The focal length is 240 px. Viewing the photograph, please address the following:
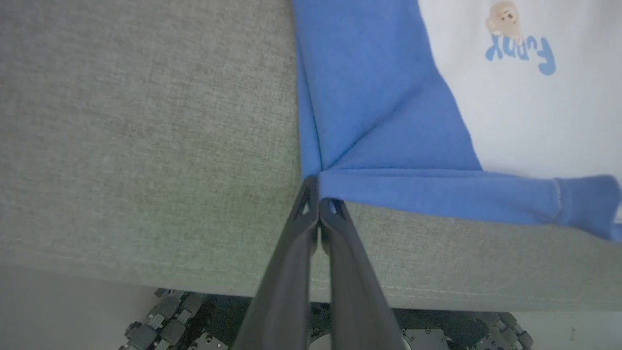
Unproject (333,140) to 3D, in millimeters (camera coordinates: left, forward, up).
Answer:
(-12, 117, 13)

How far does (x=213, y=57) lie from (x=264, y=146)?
4.6 cm

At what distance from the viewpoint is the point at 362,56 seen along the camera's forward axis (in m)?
0.12

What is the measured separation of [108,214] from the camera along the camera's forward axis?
0.11 meters

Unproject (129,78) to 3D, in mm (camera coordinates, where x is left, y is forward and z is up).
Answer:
(78, 102, 38)

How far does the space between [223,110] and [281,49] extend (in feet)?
0.13

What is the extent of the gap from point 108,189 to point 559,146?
0.27 m

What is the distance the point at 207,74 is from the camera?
0.354 feet

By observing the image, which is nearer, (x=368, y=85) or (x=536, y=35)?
(x=368, y=85)

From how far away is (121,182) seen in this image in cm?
11.0

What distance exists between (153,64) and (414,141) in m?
0.13

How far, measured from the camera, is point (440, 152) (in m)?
0.14

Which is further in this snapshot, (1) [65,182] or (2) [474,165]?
(2) [474,165]

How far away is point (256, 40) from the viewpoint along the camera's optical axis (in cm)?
11.0

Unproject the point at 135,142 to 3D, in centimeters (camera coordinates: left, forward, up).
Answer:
(7.9, 10.8, 1.1)

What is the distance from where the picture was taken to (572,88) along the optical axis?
15.3 centimetres

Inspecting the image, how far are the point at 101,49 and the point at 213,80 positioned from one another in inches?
1.87

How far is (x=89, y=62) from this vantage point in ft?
0.32

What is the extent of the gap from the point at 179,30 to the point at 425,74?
123 mm

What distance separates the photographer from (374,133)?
0.12 metres

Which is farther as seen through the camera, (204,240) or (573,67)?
(573,67)
